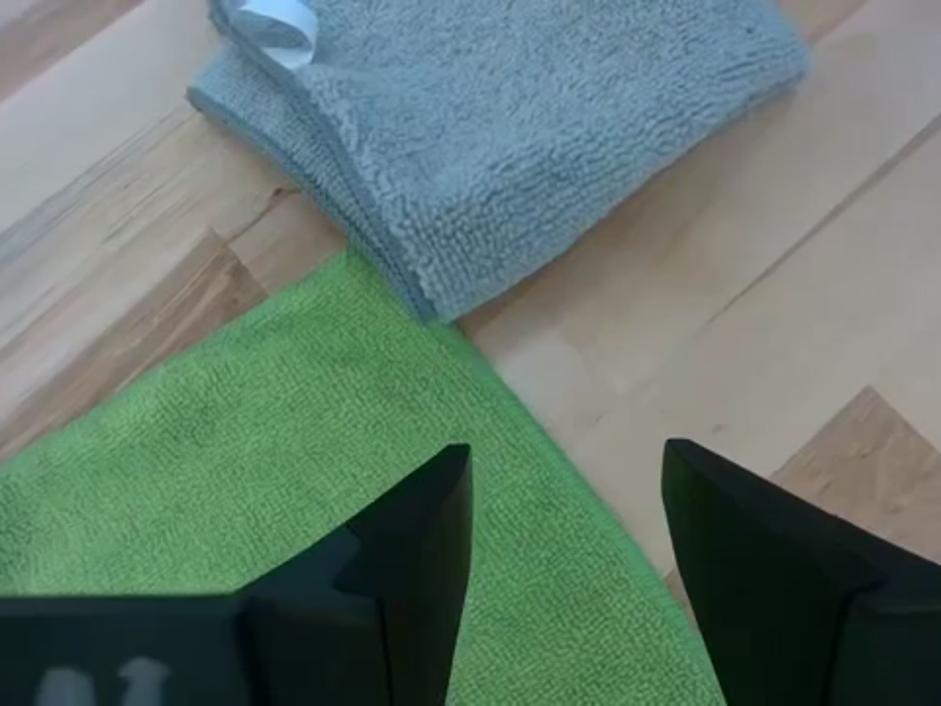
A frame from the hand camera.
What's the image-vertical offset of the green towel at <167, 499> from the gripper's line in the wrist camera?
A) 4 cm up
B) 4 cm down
B
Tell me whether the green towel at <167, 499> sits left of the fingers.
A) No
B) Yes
B
